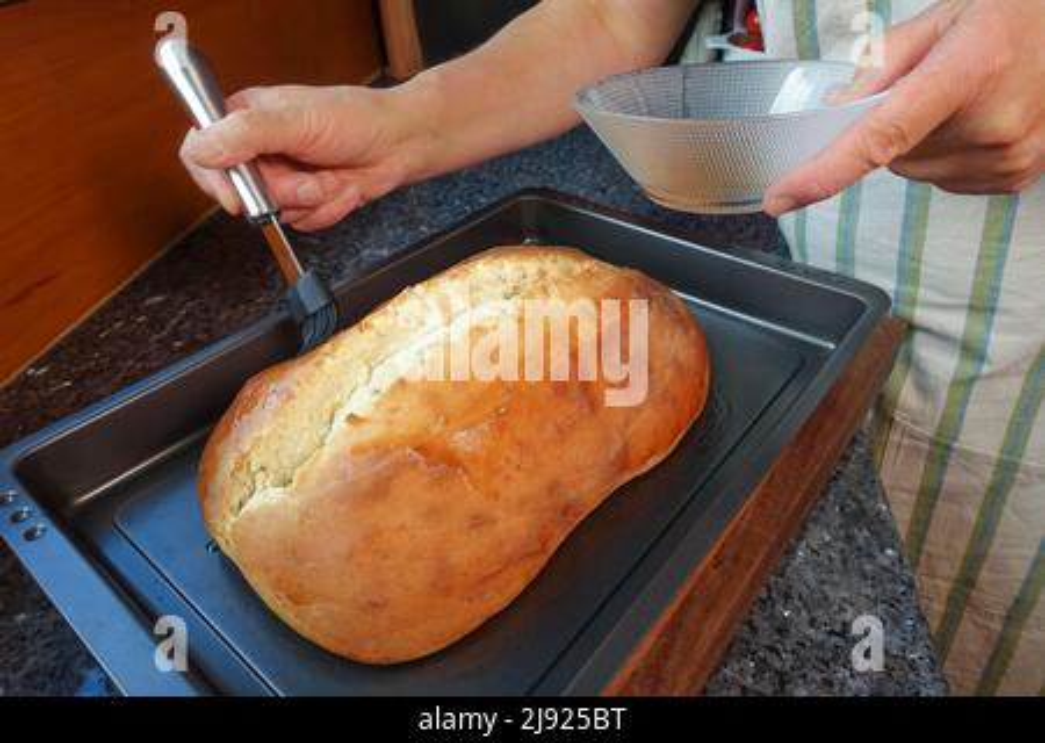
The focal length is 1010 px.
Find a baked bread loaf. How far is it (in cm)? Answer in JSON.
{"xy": [442, 451], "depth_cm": 49.8}
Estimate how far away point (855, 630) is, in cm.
48.7
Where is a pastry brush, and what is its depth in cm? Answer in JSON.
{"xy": [249, 189], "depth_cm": 62.4}
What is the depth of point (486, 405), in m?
0.52
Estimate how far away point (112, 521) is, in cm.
55.6
